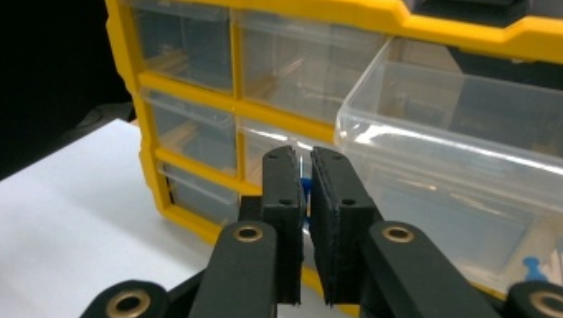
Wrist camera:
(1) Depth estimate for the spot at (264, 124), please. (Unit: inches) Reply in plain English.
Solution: From where the picture was taken, the spot at (264, 124) is about 12.3in away.
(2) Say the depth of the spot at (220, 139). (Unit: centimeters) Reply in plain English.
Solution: In camera coordinates, the spot at (220, 139) has a depth of 35.6cm.
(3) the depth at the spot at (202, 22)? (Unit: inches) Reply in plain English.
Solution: The distance from the camera to the spot at (202, 22) is 11.6in.
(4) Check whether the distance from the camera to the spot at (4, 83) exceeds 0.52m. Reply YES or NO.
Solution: YES.
